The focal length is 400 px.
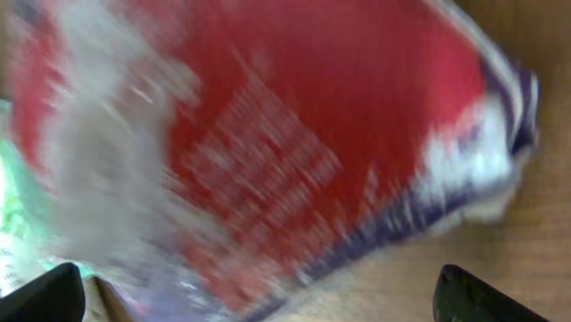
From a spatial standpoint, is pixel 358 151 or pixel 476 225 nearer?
pixel 358 151

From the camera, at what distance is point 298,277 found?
7.4 centimetres

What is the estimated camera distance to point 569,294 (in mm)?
101

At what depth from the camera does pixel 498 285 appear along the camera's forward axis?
11.0cm

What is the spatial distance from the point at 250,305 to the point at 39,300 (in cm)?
4.2

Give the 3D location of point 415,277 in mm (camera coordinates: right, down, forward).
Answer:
(39, 35, 124)

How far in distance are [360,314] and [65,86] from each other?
118 millimetres

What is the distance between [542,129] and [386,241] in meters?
0.053

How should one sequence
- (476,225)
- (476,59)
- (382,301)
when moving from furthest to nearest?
(382,301) > (476,225) > (476,59)

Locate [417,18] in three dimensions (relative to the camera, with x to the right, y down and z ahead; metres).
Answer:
(0.020, -0.021, 0.060)

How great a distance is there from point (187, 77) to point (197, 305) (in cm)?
5.2

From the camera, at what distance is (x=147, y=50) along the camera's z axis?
72 mm

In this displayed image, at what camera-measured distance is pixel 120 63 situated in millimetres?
77

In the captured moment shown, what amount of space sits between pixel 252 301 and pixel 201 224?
0.020 meters

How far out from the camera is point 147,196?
0.083 meters

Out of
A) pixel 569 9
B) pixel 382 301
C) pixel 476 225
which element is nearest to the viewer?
pixel 569 9

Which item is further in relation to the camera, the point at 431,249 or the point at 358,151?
the point at 431,249

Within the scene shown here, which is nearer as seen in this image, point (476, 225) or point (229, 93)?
point (229, 93)

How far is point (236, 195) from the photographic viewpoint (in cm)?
7.2

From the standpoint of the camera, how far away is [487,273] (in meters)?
0.111

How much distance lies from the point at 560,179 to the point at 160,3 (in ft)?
0.307

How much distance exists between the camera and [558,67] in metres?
0.087

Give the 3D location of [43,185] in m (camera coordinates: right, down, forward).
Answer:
(-0.076, 0.008, 0.119)
